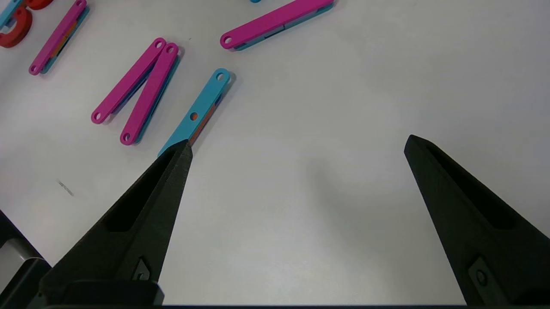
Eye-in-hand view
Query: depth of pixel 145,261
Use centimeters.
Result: 8.0
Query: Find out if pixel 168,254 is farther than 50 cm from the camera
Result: No
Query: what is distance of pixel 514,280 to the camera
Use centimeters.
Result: 6.4
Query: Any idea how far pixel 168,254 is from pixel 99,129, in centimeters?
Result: 18.3
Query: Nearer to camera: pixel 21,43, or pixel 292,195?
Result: pixel 292,195
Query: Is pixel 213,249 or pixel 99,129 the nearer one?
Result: pixel 213,249
